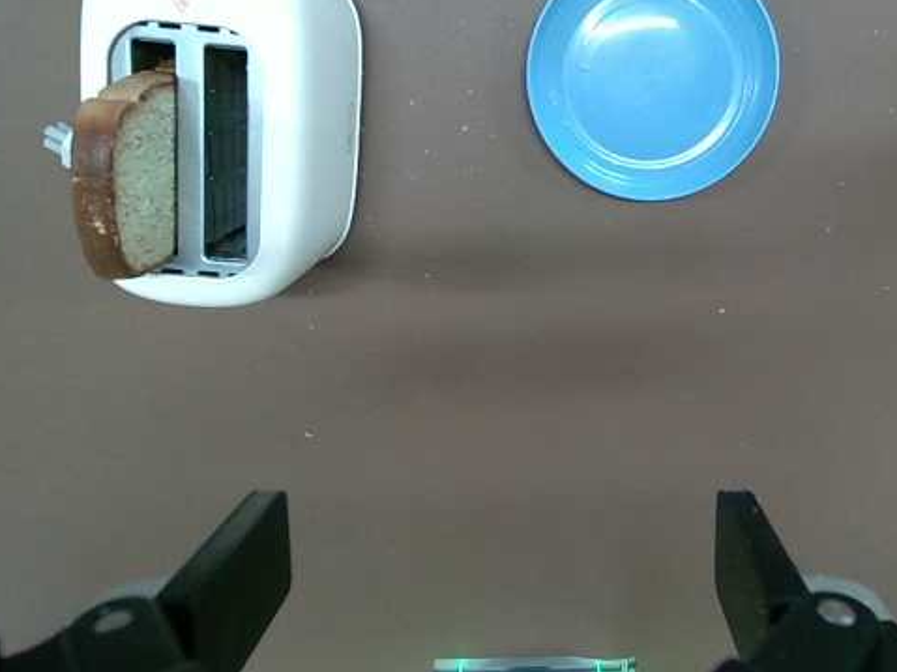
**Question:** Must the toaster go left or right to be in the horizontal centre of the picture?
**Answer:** right

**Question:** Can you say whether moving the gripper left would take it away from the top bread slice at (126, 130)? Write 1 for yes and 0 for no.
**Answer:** 0

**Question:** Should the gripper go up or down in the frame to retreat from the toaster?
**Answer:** down

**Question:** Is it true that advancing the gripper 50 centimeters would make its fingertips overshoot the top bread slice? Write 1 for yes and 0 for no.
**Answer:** 1

